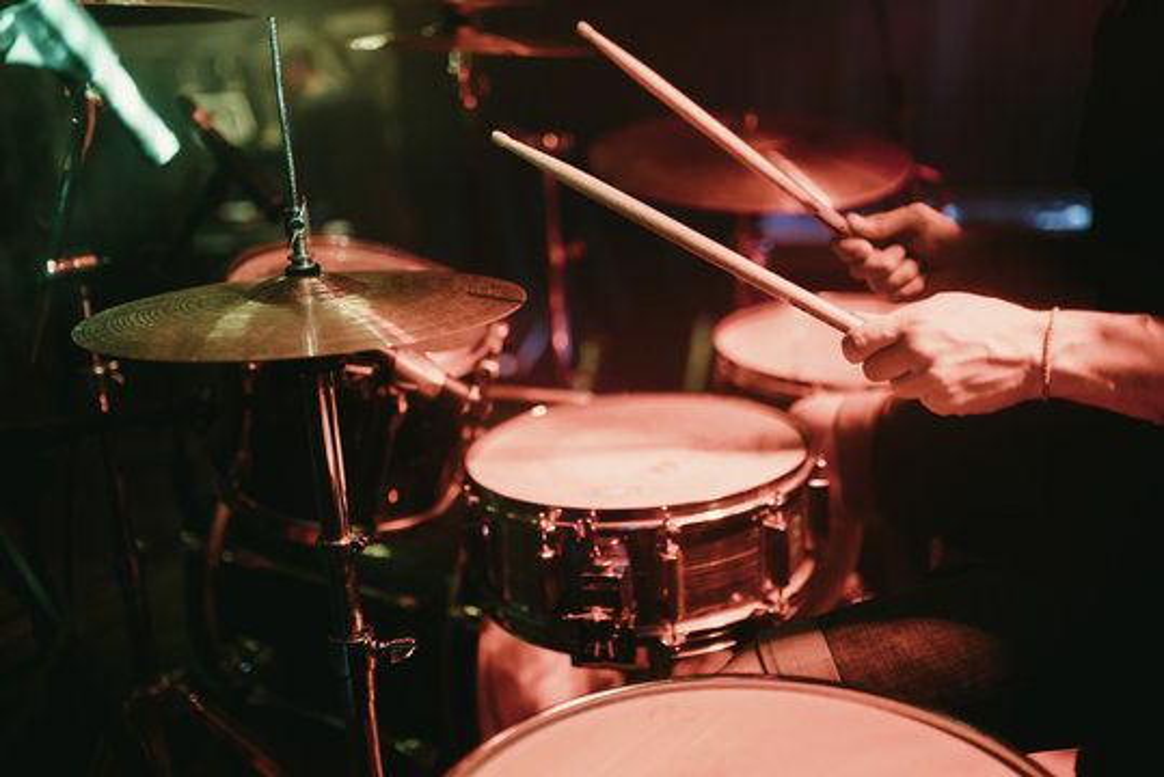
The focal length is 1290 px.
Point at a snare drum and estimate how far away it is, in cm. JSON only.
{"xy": [644, 523], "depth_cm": 116.7}
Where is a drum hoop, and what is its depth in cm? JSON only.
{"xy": [648, 514], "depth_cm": 116.6}
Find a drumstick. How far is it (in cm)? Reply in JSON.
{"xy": [681, 234], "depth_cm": 105.5}
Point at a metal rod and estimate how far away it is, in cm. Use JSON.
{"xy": [290, 167], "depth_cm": 103.0}
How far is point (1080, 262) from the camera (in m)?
1.300
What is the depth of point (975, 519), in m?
1.339
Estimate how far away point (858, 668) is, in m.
1.098
